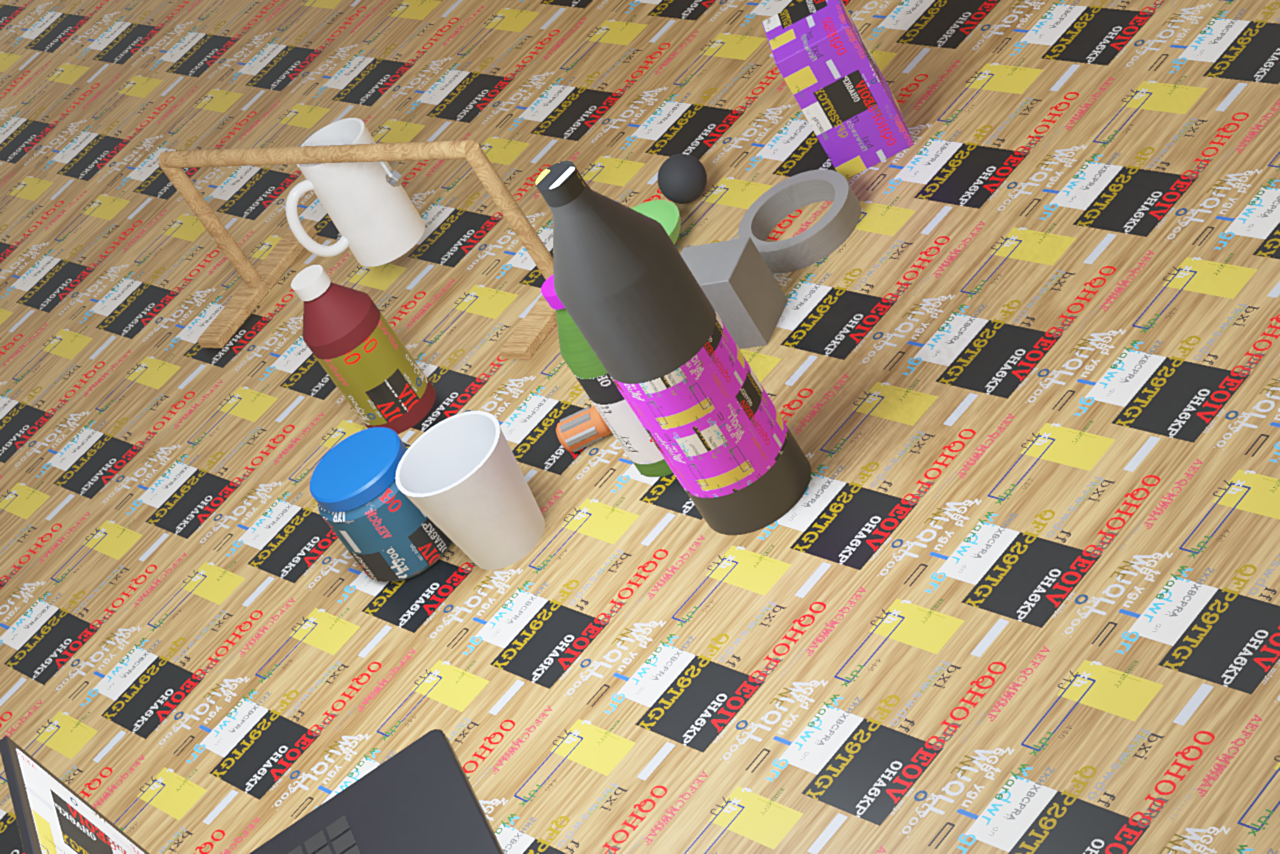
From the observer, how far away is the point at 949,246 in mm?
2244

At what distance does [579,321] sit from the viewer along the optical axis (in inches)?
78.82

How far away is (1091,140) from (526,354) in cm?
50.2

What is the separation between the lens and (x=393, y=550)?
7.366ft

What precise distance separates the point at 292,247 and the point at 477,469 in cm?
67.0

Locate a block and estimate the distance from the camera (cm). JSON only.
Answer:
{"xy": [738, 288], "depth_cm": 223.9}

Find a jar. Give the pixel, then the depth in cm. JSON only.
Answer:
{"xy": [375, 507], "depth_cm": 222.2}

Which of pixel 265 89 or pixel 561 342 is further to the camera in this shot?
pixel 265 89

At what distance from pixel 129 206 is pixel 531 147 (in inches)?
21.65

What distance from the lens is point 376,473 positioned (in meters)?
2.220

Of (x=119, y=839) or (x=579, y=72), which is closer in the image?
(x=119, y=839)

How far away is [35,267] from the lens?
9.956 feet

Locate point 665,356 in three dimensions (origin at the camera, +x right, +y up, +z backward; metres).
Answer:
(0.018, 0.049, -2.003)

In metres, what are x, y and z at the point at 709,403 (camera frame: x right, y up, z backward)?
(0.049, 0.017, -2.031)

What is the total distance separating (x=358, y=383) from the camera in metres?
2.404

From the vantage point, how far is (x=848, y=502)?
2.069 m

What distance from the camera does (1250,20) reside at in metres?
2.272

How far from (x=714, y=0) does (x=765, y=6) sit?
0.246ft

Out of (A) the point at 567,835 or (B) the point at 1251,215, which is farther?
(B) the point at 1251,215
